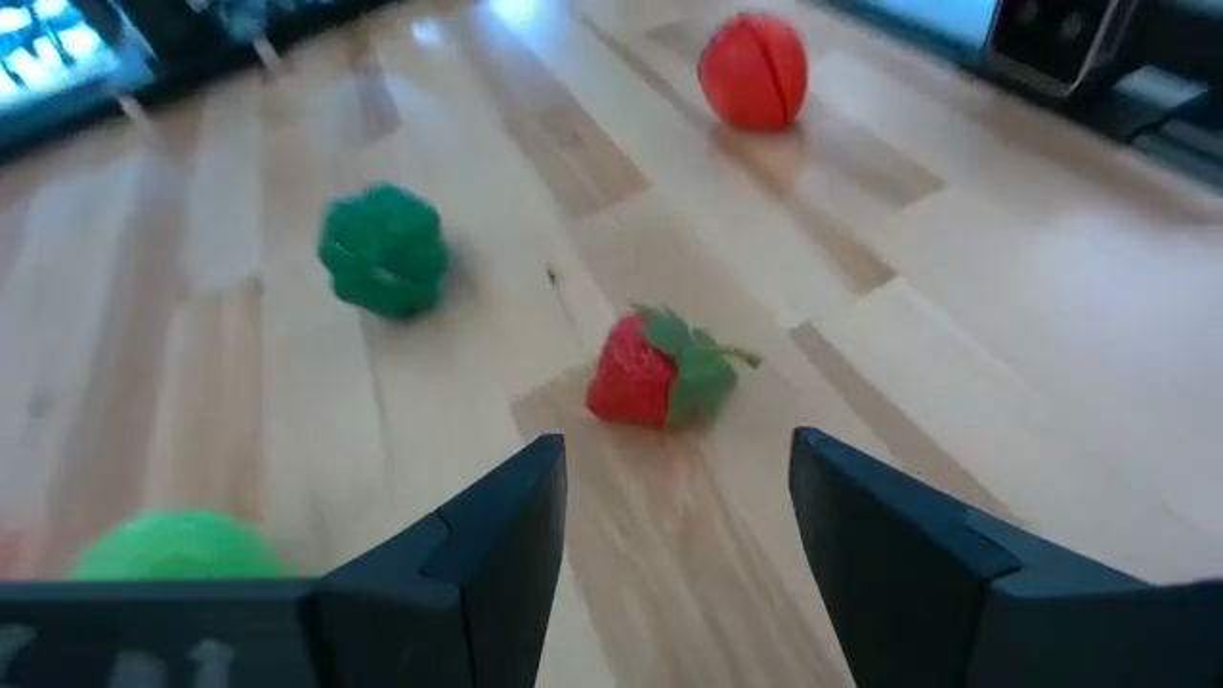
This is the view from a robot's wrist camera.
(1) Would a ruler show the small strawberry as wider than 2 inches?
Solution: no
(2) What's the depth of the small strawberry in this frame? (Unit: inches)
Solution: 6.8 inches
